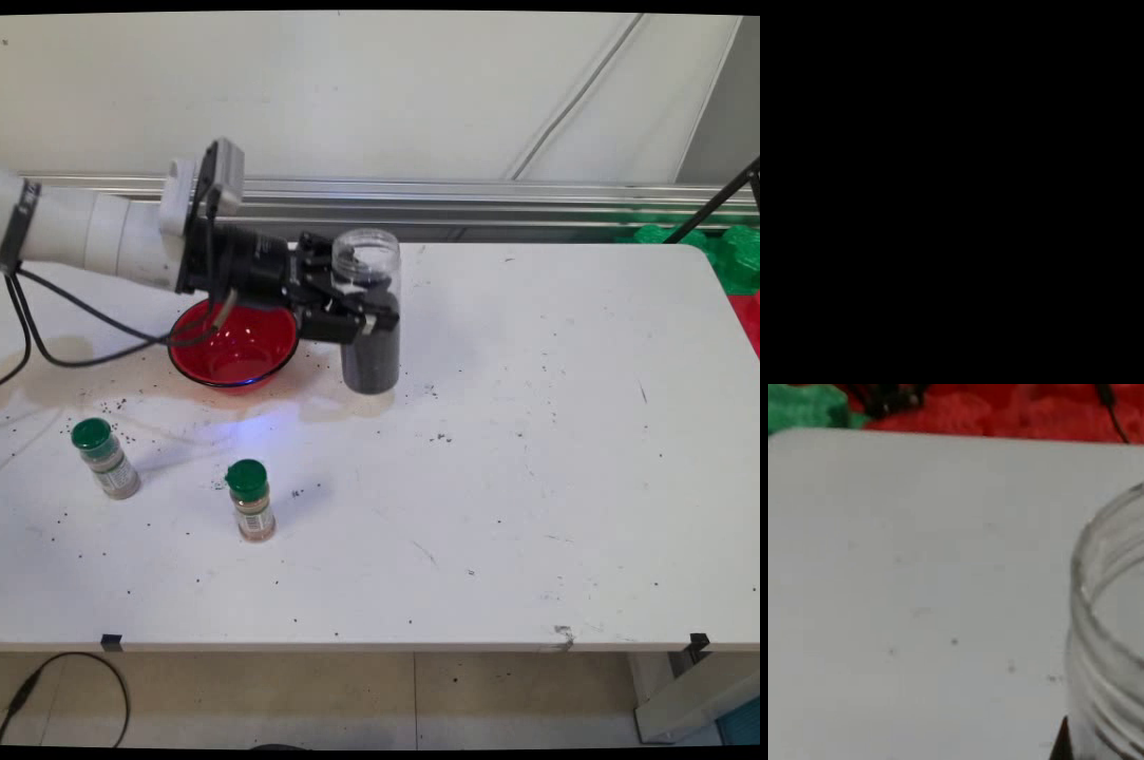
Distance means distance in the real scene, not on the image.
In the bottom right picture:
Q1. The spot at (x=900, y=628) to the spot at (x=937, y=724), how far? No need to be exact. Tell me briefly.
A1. That's roughly 84 millimetres.

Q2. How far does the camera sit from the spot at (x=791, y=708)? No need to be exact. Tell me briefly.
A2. Around 456 millimetres.

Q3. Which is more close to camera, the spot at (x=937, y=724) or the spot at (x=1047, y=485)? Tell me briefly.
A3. It looks like the spot at (x=937, y=724) is nearer.

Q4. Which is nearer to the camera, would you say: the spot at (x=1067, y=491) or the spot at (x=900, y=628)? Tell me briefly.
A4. The spot at (x=900, y=628) is in front.

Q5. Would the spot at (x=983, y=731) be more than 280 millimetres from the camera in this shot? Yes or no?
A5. yes

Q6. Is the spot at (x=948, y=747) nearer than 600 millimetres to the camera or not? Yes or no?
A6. yes

